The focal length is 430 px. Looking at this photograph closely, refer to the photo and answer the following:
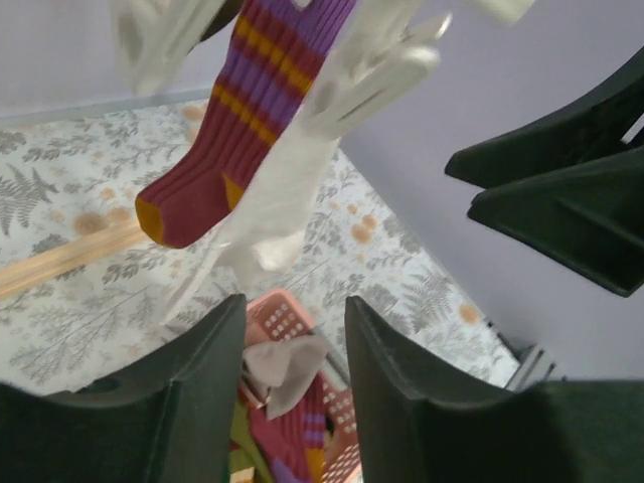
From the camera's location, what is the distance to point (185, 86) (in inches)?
29.99

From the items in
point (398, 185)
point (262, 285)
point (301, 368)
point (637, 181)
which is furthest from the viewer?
point (398, 185)

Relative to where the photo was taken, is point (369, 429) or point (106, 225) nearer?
point (369, 429)

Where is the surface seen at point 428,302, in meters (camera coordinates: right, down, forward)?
(0.181, 0.105, 0.750)

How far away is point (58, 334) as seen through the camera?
1.478 ft

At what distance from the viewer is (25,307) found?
449mm

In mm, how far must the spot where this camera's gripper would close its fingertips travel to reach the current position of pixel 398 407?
83

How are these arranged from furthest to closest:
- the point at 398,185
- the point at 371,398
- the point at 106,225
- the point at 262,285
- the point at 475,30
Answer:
the point at 398,185 → the point at 475,30 → the point at 262,285 → the point at 106,225 → the point at 371,398

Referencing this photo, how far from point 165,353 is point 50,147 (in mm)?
606

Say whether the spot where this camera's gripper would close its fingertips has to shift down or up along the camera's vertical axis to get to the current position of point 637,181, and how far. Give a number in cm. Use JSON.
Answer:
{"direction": "up", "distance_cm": 4.5}

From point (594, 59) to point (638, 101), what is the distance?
50.1cm

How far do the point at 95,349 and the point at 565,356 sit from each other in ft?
2.54

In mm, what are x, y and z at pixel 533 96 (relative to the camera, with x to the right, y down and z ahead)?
(328, -226, 685)

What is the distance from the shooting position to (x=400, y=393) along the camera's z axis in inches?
2.68

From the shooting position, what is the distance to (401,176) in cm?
89.1

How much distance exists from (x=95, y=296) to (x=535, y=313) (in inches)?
28.77

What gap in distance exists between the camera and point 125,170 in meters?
0.61

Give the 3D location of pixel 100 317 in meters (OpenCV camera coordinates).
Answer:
(-0.255, 0.087, 0.480)

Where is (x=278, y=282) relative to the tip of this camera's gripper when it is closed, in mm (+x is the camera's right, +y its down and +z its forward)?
(-55, 39, 476)

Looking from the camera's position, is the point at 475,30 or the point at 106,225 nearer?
the point at 106,225

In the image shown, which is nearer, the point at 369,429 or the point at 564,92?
the point at 369,429

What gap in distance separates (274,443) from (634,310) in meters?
0.61

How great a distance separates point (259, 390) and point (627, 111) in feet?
1.34

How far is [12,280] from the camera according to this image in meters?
0.43

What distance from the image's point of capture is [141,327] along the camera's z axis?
497mm

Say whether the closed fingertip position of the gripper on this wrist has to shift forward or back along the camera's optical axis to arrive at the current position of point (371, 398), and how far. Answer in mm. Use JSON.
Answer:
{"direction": "back", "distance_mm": 57}

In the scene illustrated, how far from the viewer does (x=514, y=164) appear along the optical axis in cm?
23.4
